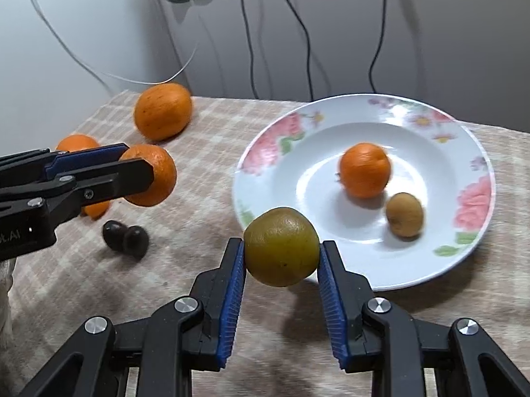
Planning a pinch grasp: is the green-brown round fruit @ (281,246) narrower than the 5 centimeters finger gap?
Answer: Yes.
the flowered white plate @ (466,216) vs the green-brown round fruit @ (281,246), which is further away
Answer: flowered white plate
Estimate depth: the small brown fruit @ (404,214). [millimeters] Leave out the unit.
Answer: 163
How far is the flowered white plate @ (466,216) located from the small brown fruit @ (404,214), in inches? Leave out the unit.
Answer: 1.6
